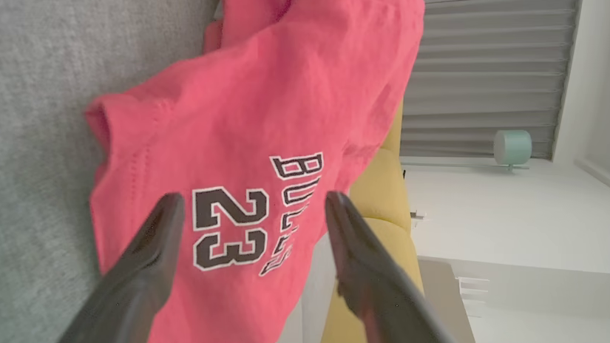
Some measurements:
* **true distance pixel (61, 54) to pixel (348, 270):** 4.7 inches
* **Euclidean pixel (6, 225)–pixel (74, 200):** 1.1 inches
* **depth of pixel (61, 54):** 4.6 inches
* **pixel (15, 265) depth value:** 3.9 inches
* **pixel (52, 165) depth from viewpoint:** 4.5 inches
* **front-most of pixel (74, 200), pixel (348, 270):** Pixel (348, 270)
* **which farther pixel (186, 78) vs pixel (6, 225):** Pixel (186, 78)
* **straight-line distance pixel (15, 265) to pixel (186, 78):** 3.4 inches
